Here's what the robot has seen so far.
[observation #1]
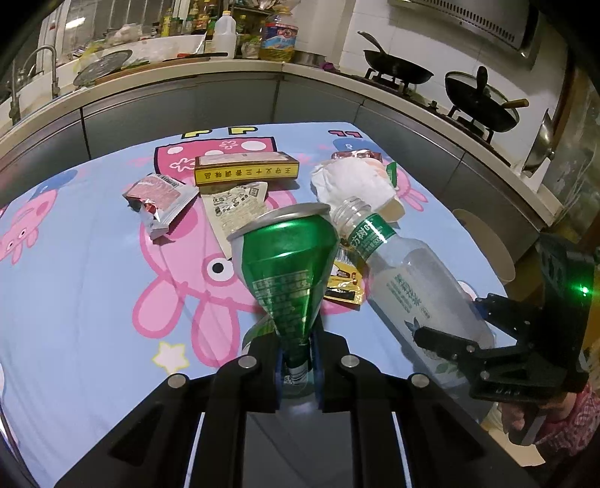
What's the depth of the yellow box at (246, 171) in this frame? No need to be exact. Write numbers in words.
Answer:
twenty-four centimetres
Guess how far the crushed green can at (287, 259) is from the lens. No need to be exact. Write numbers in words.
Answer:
nine centimetres
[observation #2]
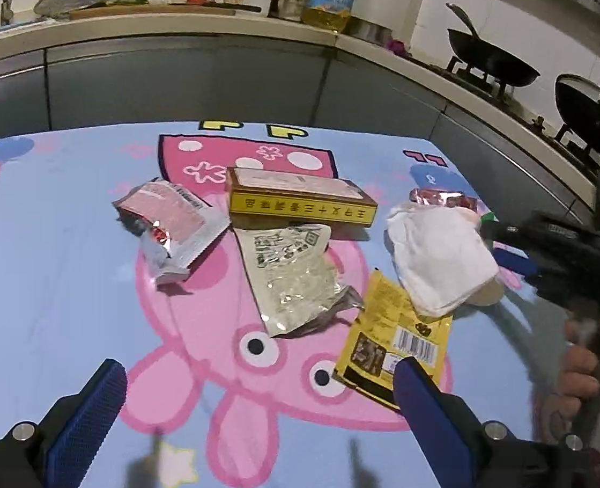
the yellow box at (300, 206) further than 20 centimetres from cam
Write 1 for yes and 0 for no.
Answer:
1
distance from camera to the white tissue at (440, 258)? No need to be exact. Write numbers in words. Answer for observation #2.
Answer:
twenty-five centimetres
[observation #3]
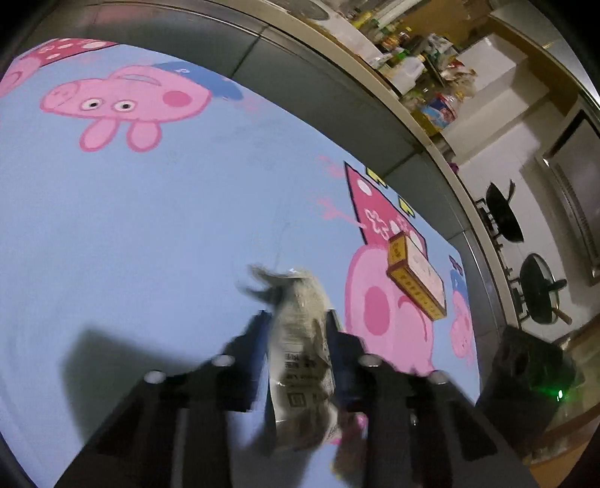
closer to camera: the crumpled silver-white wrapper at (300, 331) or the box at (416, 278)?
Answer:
the crumpled silver-white wrapper
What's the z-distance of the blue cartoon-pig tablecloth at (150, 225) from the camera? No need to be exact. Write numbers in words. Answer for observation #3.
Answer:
eleven centimetres
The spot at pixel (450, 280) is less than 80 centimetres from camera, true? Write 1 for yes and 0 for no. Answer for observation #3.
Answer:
1
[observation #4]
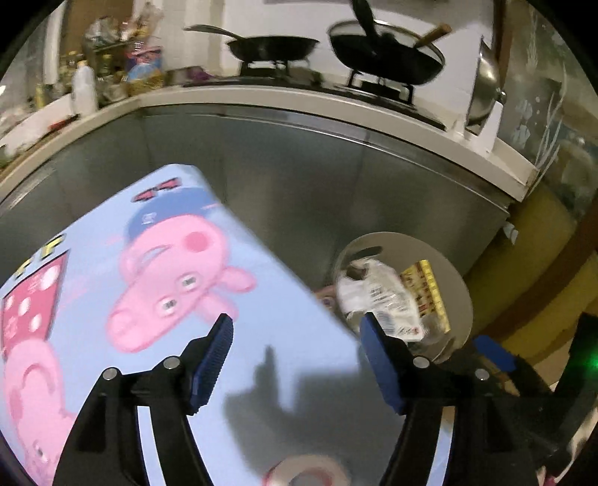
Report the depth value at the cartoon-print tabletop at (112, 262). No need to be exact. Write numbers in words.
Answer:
twenty-one centimetres
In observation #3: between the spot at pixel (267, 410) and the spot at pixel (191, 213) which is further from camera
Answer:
the spot at pixel (191, 213)
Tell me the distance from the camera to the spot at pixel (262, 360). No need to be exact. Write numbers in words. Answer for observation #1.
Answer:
eight centimetres
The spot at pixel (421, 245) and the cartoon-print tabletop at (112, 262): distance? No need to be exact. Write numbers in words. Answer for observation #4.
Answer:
forty-four centimetres
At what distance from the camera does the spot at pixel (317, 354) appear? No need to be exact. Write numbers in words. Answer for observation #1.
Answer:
nine centimetres
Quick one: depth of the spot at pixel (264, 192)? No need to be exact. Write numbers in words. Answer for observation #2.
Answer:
twenty-four centimetres
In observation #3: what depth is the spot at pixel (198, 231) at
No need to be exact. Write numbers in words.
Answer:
thirteen centimetres
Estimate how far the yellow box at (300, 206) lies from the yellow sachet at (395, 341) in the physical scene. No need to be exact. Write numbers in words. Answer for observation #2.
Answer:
thirteen centimetres
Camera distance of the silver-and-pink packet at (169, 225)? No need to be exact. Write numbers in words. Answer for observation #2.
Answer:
twenty-two centimetres
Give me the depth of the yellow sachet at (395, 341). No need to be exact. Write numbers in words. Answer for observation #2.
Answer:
twenty-two centimetres
